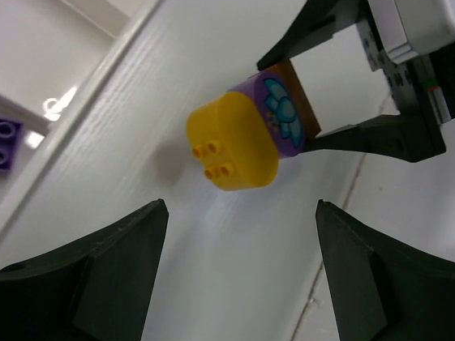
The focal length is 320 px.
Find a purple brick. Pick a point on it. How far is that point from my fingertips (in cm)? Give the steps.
Where the fingertips would meet: pixel (240, 209), depth ≈ 14.9 cm
Purple brick: pixel (6, 130), depth ≈ 18.7 cm
Ahead = object depth - fingertip depth = 18.7 - 14.9 = 3.8 cm
Right of the fingertips ≈ -14.0 cm
Down from the fingertips ≈ -4.2 cm
Distance = √(ahead² + right² + down²) = √(3.8² + (-14.0)² + (-4.2)²) = 15.1 cm
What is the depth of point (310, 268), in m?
0.34
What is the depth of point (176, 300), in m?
0.26
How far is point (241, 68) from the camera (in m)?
0.31
